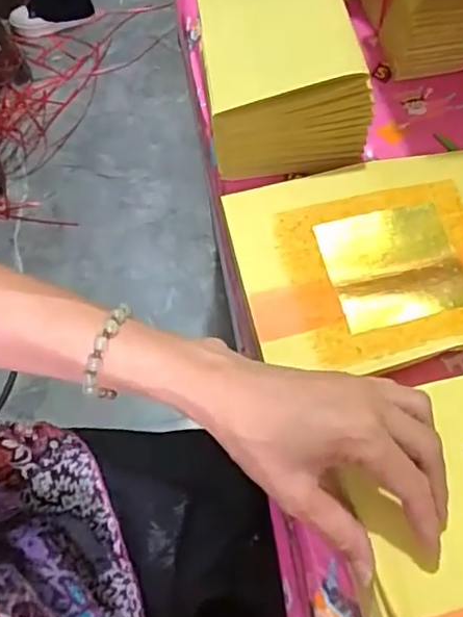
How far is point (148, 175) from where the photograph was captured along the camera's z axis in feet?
4.516

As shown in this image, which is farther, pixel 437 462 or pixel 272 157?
pixel 272 157

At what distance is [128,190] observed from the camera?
137.7cm

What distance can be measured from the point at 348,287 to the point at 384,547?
16.1 centimetres

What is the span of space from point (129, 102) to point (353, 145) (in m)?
1.117

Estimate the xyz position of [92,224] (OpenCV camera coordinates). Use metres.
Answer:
(-0.318, -0.199, 1.357)

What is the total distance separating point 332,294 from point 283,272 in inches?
1.51

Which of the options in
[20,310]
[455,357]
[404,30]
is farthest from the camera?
[404,30]

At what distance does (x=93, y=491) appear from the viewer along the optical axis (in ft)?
1.816

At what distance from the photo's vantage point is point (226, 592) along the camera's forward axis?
0.908m

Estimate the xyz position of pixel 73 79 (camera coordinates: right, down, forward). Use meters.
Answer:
(-0.415, -0.598, 1.477)

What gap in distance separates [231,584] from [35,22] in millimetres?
1397

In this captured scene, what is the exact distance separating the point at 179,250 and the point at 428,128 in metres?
0.806

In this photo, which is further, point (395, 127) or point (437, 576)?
point (395, 127)

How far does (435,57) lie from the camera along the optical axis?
0.513 meters

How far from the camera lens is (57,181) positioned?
138.1 centimetres

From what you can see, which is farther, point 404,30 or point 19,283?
point 404,30

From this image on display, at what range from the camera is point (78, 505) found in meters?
0.543

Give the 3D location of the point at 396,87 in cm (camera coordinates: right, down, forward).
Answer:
(15.6, -20.8, 52.8)

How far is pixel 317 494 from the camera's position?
340 millimetres

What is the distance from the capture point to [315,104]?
1.392ft

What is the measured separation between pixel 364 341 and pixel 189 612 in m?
0.629

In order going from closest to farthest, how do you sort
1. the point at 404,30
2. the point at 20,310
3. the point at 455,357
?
the point at 20,310
the point at 455,357
the point at 404,30
